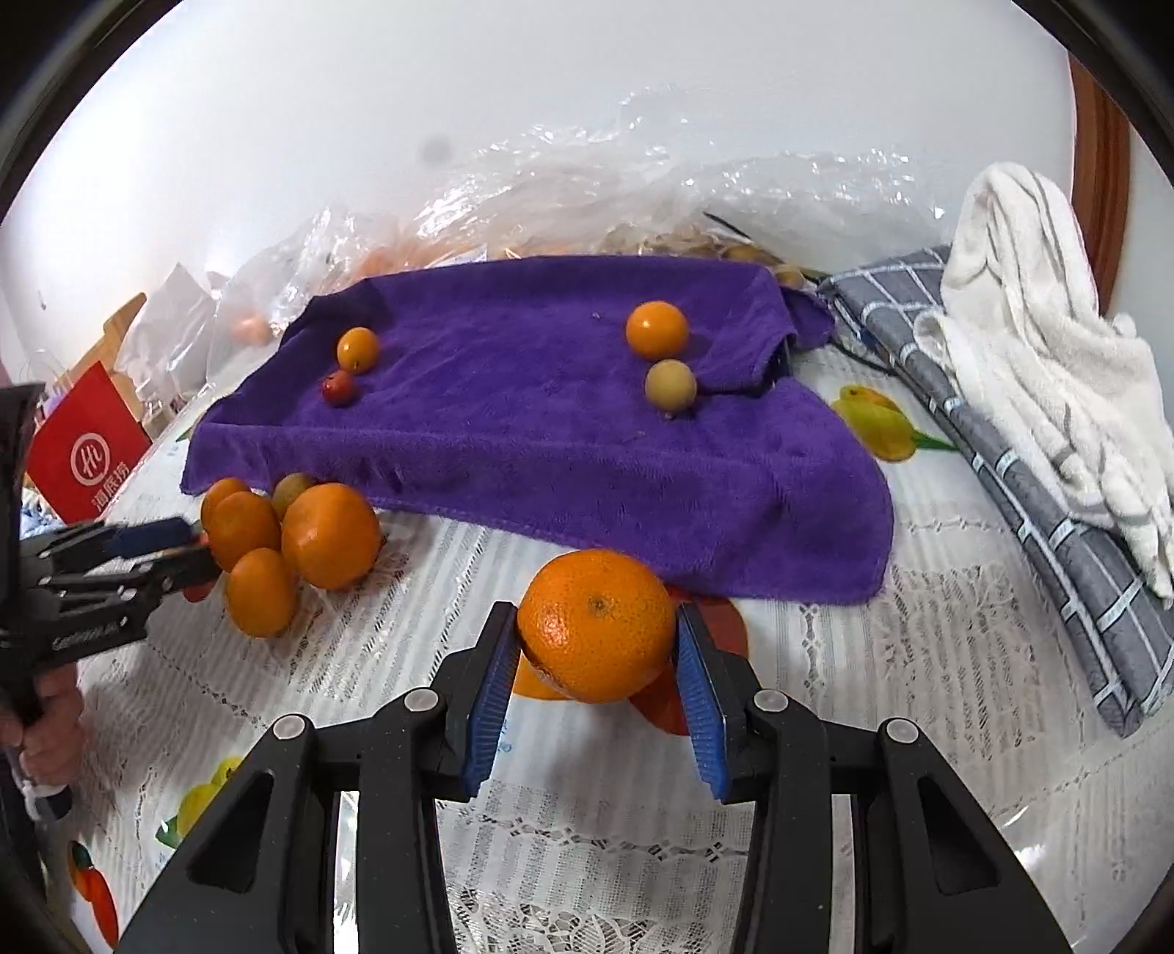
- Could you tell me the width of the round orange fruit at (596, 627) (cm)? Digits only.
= 3.9
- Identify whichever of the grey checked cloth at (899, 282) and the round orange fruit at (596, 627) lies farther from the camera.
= grey checked cloth
